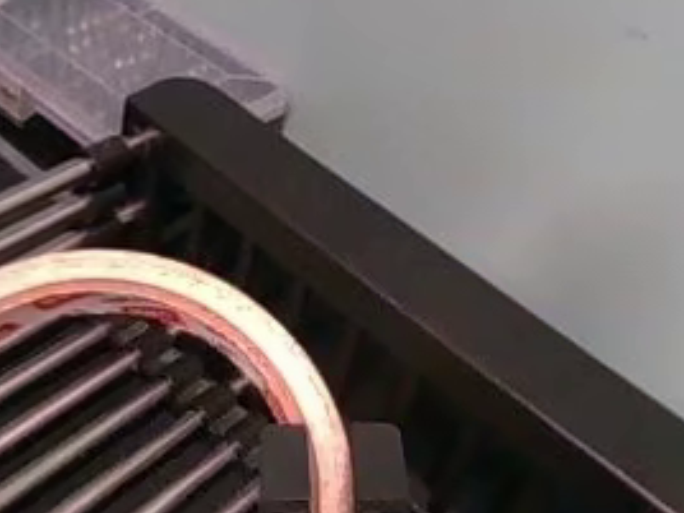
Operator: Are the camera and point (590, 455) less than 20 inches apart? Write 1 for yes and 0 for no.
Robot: 1
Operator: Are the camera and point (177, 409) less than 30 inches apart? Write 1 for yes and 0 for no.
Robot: 1
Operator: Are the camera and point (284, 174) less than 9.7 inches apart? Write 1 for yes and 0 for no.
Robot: 0
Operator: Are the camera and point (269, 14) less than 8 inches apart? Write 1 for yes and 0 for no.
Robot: 0
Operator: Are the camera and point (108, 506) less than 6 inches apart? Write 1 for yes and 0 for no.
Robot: 0
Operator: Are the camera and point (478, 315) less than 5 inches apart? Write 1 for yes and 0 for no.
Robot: 0
